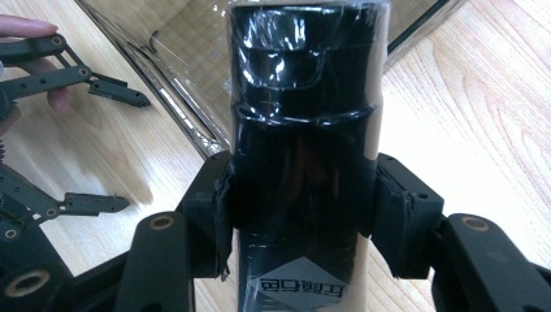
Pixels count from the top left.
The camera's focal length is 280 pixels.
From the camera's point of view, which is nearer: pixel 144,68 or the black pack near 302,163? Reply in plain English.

The black pack near 302,163 sits closer.

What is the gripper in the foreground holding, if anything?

A black item in clear plastic wrap

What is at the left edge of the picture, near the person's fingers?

Another black jointed gripper

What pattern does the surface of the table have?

The table has a light wood grain pattern.

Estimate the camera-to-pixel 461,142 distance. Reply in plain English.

0.194 m or so.

